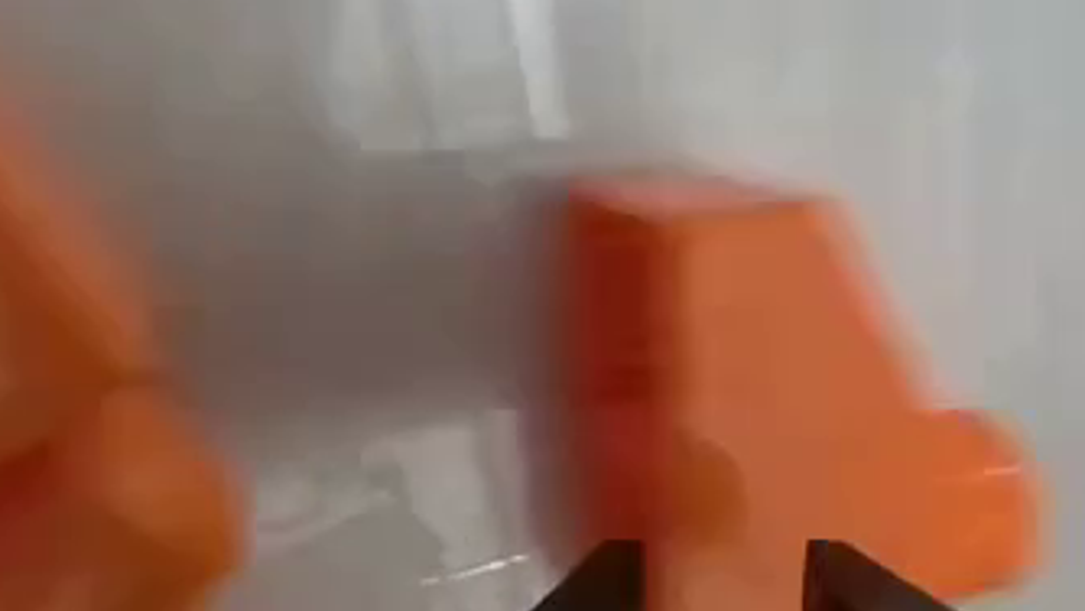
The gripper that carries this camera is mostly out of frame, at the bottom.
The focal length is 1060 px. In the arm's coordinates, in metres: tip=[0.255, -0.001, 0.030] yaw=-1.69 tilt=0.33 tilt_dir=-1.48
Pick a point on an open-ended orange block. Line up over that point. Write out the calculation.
Open-ended orange block: pixel (761, 440)
Going straight down, the gripper lands at: (678, 555)
Error right in the image ≈ 0.011 m
Error up in the image ≈ 0.012 m
Image right, in the arm's axes = (cos(yaw), sin(yaw)) = (cos(-1.69), sin(-1.69)) = (-0.119, -0.993)
Image up, in the arm's axes = (-sin(yaw), cos(yaw)) = (0.993, -0.119)
Move = error right · image right + error up · image up = 0.011 · (-0.119, -0.993) + 0.012 · (0.993, -0.119) = (0.011, -0.012) m
New position = tip + move = (0.255, -0.001) + (0.011, -0.012) = (0.266, -0.013) m
Distance to move = √(0.011² + (-0.012)²) = 0.016 m
Lined up to begin with (within 0.02 m)? 0.016 < 0.02, so yes
